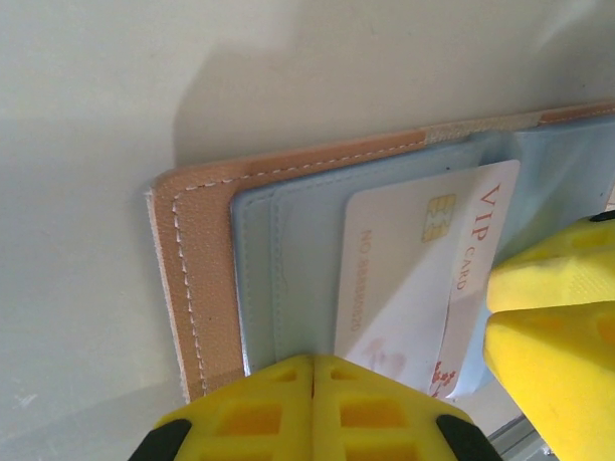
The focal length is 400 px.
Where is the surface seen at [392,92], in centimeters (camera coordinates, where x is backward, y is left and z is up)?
(-8.0, -1.7, 2.8)

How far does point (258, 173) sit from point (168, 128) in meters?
0.016

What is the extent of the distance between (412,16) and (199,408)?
8.2 centimetres

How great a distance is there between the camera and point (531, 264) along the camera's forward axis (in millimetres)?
109

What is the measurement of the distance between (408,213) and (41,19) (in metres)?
0.072

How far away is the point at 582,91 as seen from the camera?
0.380 ft

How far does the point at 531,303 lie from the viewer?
11.2 cm

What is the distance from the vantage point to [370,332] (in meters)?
0.100

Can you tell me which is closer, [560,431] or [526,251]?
[560,431]

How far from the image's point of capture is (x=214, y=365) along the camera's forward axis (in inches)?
3.15

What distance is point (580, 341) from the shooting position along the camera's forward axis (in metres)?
0.076

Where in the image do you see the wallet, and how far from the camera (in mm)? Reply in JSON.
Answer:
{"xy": [191, 279], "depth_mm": 69}

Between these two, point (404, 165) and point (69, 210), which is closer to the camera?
point (69, 210)

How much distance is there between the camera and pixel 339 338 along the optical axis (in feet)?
0.310

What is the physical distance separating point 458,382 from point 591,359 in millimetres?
71

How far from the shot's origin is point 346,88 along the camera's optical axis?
7.4 cm

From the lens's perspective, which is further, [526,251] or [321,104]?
[526,251]

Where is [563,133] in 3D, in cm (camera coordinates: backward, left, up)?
(-10.8, -7.0, 2.7)
